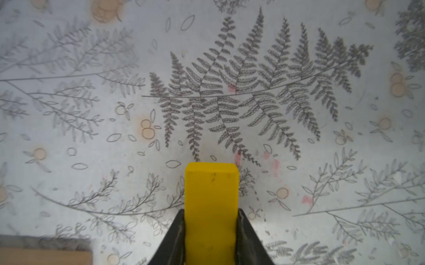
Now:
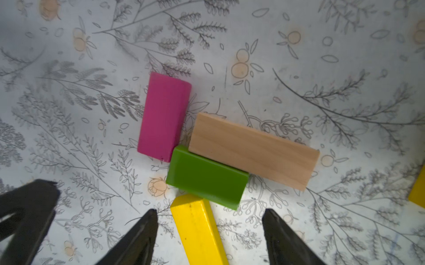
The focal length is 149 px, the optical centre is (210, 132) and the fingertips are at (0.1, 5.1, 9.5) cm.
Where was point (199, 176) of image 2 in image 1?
out of view
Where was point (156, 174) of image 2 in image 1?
out of view
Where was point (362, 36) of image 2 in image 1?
[100, 142]
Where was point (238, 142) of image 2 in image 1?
out of view
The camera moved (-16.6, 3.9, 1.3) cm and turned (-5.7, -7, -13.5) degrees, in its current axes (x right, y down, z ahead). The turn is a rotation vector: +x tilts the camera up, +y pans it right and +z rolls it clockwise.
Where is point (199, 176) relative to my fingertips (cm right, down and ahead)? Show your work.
Match in image 1: out of view, so can't triangulate
Estimated depth ≈ 11.7 cm
Right of the camera ≈ -0.9 cm
Down from the camera ≈ 3.2 cm
Offset = (right, down, depth) − fingertips = (-0.9, 3.2, 11.7) − (0.1, 5.1, 9.5) = (-1.0, -1.9, 2.2) cm
Is that point where the fingertips would close? no
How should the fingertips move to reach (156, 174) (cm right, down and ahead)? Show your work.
Match in image 1: out of view, so can't triangulate
Estimated depth ≈ 13.6 cm
Right of the camera ≈ -4.9 cm
Down from the camera ≈ 3.6 cm
Offset = (right, down, depth) − fingertips = (-4.9, 3.6, 13.6) − (0.1, 5.1, 9.5) = (-5.0, -1.5, 4.1) cm
Is that point where the fingertips would close? no
